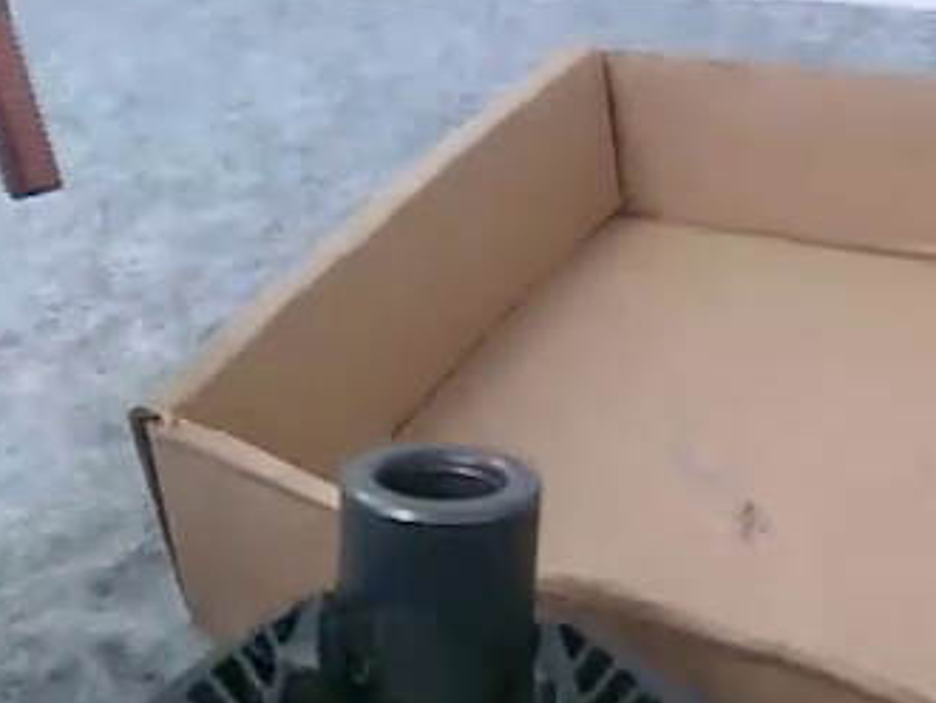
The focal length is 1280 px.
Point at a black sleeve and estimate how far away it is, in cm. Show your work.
Location: (435, 642)
Opposite edges: (321, 649), (537, 651)
Size in pixels = √((537 − 321)² + (651 − 649)²) = 216 px
True size ≈ 2.0 cm
Depth = focal length × true size ÷ size in pixels = 1280 × 2.0 ÷ 216 = 11.9 cm
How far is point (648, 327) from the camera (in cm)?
25.7
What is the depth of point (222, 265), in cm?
30.1
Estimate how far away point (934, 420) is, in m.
0.23
